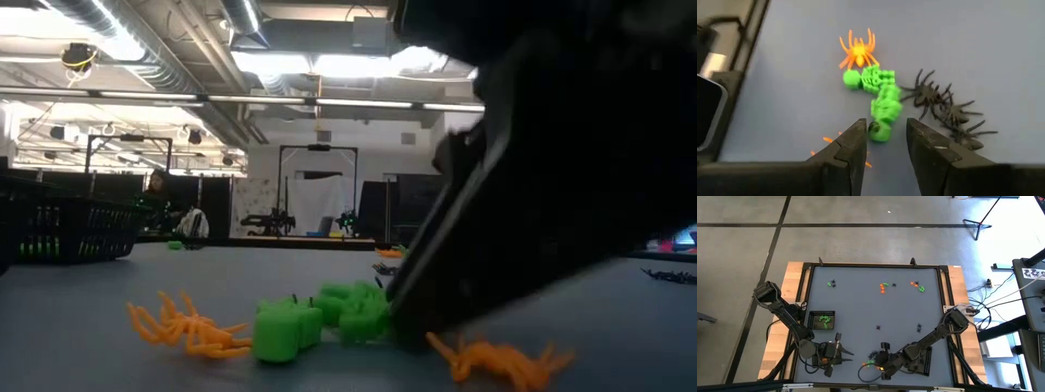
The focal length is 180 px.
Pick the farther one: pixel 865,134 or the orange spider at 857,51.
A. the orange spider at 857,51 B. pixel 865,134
A

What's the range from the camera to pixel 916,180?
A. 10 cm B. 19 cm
A

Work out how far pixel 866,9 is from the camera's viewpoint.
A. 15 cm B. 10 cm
A

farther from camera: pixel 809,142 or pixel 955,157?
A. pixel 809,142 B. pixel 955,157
A

